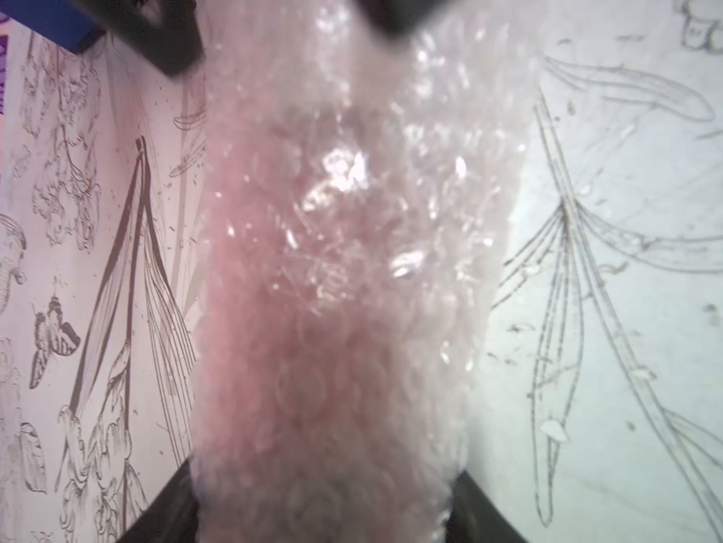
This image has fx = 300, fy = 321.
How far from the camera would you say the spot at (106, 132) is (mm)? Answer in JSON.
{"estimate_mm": 191}
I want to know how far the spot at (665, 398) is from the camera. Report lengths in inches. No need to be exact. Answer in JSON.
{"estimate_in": 3}
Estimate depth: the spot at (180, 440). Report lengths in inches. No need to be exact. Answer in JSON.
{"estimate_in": 6}
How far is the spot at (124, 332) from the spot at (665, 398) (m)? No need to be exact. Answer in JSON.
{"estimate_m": 0.24}
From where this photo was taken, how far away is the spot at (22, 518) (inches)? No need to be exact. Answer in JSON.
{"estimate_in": 8}
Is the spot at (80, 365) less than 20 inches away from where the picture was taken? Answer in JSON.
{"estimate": true}
